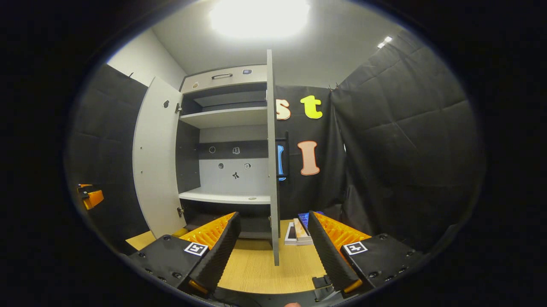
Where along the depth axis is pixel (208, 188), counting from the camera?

83.0 cm

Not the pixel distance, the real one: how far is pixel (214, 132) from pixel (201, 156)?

20.8 cm

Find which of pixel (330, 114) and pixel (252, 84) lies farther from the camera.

pixel (330, 114)

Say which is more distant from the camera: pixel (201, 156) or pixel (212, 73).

pixel (201, 156)

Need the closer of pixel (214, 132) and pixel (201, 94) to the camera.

pixel (201, 94)

